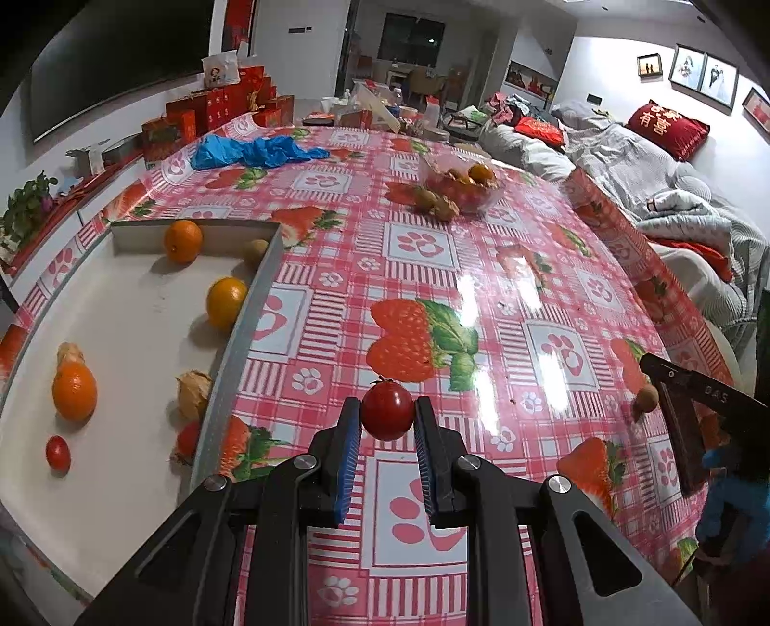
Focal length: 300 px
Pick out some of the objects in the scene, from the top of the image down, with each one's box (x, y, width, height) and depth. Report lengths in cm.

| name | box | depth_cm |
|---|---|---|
| red pillow | [514, 117, 51, 31] | 176.7 |
| orange fruit | [468, 163, 28, 21] | 36.6 |
| dried physalis fruit | [430, 196, 30, 26] | 32.2 |
| orange fruit | [164, 220, 39, 43] | 19.9 |
| orange fruit | [206, 277, 41, 55] | 16.7 |
| dried physalis fruit | [177, 370, 35, 50] | 13.1 |

